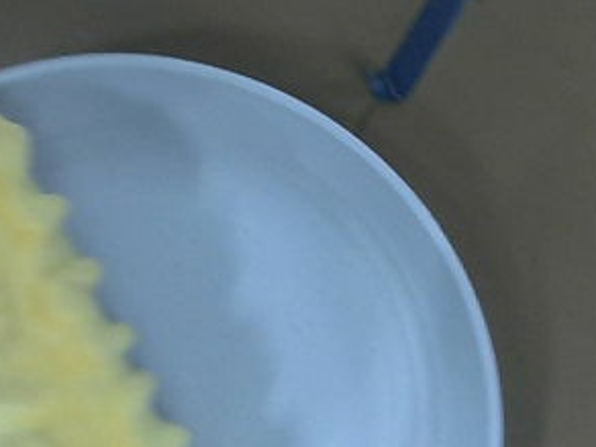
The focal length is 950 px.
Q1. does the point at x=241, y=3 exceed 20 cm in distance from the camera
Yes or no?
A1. Yes.

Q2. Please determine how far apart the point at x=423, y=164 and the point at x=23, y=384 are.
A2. 12.2 cm.

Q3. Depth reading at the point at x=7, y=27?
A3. 27.1 cm.

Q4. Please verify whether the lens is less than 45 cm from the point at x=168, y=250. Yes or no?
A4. Yes.

